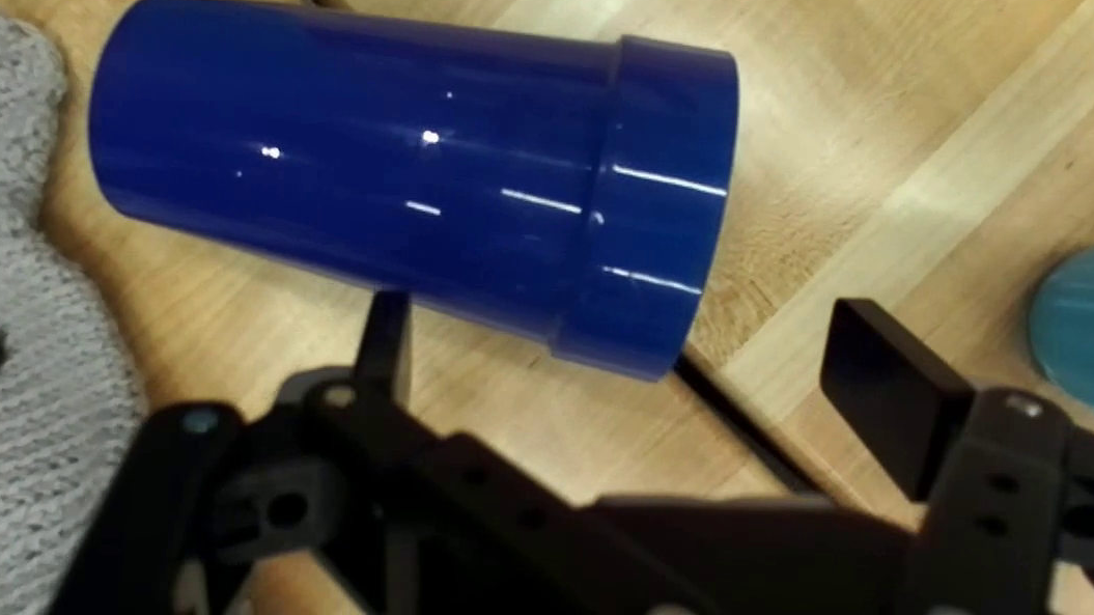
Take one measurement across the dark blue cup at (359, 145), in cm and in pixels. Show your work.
Actual size ≈ 15.3 cm
Edge pixels: (92, 87), (720, 224)
Apparent size = √((720 − 92)² + (224 − 87)²) = 643 px
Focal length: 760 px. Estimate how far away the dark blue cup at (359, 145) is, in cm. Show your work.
Depth = focal length × actual size / apparent size = 760 × 15.3 / 643 = 18.1 cm
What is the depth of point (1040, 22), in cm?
24.7
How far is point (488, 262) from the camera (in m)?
0.17
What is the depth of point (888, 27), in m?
0.25
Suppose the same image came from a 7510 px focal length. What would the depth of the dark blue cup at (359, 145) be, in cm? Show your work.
Depth = focal length × actual size / apparent size = 7510 × 15.3 / 643 = 178.7 cm
